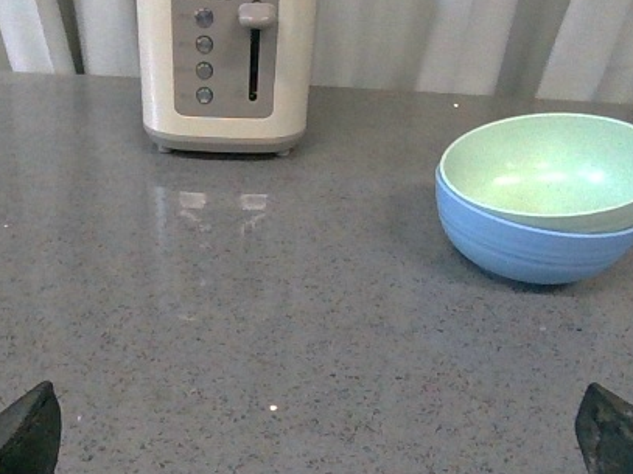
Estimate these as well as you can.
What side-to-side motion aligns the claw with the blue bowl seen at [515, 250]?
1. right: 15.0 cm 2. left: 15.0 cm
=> 1. right: 15.0 cm
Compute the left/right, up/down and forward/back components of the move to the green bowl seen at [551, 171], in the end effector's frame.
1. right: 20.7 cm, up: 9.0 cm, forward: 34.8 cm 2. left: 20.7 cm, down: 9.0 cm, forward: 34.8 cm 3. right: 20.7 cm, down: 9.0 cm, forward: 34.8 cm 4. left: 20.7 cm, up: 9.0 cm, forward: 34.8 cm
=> 3. right: 20.7 cm, down: 9.0 cm, forward: 34.8 cm
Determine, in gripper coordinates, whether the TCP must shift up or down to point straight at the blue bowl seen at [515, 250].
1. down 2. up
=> 1. down
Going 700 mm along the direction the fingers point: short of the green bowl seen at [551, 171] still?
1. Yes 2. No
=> 2. No
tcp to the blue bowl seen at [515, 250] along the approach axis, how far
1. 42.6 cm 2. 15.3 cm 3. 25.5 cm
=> 3. 25.5 cm
